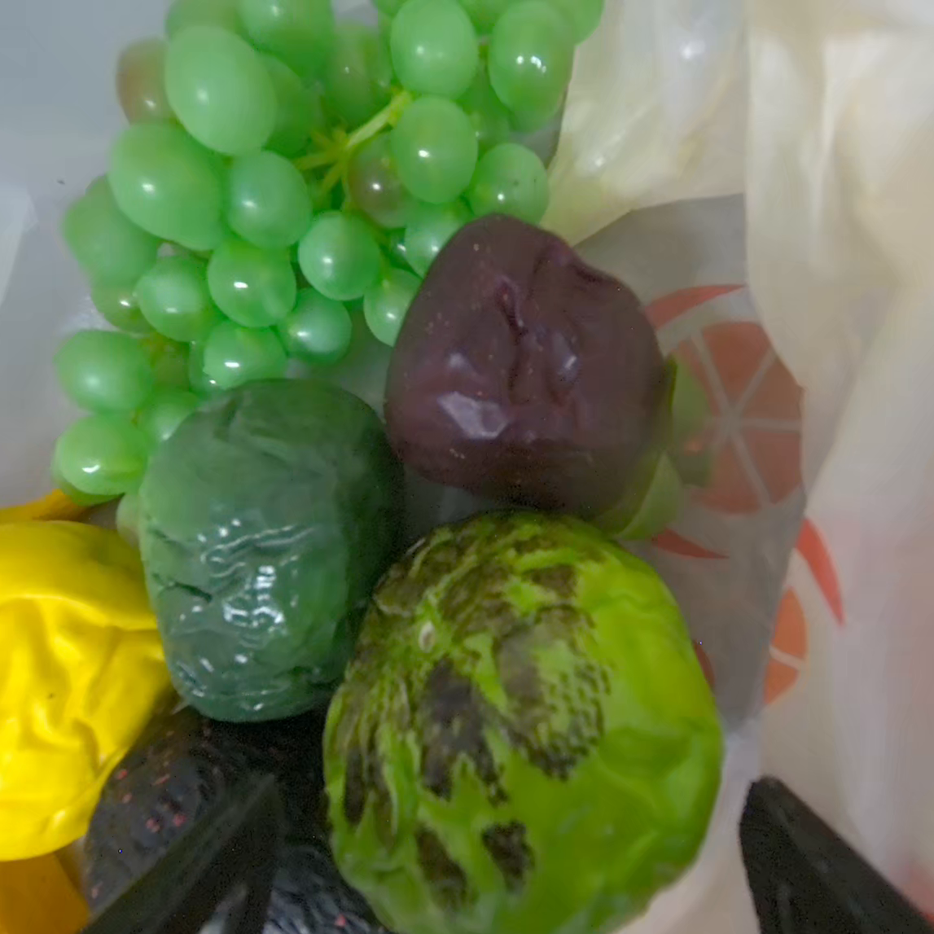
If this image were shown on a transparent display and viewed from its front, is the bumpy green ball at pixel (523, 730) to the right or left of the dark green fruit at pixel (273, 480)?
Answer: right
To pan the camera from the bumpy green ball toward the dark green fruit at pixel (273, 480), which way should it not turn, left or right?
Answer: right
If a banner gradually covered the image from the top down, which of the bumpy green ball or the dark purple fruit at pixel (528, 371) would be hidden first?
Answer: the dark purple fruit
